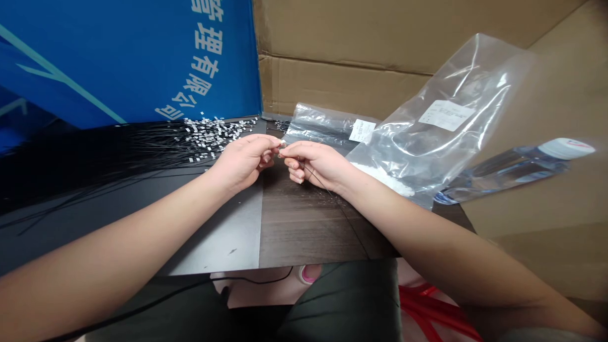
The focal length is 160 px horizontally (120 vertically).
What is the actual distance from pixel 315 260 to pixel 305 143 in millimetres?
234

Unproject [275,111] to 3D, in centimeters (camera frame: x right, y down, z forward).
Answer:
(-7.6, -21.1, 42.0)

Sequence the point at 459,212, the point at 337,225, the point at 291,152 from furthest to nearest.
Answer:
the point at 459,212 → the point at 337,225 → the point at 291,152

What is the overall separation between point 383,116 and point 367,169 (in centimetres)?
21.0

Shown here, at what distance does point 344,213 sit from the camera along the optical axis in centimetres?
28.4

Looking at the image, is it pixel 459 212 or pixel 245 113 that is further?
pixel 245 113

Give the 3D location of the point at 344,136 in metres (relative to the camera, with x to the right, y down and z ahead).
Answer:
(0.098, -0.112, 0.395)

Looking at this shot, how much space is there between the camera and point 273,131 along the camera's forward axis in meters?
0.424

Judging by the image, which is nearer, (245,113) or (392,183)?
(392,183)

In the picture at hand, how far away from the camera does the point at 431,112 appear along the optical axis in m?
0.304

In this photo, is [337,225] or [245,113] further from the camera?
[245,113]

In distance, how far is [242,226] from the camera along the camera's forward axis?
9.54 inches

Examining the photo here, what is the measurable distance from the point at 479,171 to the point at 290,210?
316 mm

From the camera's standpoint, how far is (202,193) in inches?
7.58

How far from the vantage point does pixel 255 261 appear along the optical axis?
212mm

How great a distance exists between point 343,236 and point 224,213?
19.9cm

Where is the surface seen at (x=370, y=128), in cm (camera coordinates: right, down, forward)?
(16.2, -13.7, 39.8)

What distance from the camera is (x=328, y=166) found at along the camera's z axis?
0.743 feet

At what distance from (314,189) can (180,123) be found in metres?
0.350

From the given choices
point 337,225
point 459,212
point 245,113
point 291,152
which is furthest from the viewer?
point 245,113

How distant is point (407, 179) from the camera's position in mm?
349

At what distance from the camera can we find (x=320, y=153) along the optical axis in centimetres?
22.9

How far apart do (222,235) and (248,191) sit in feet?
0.330
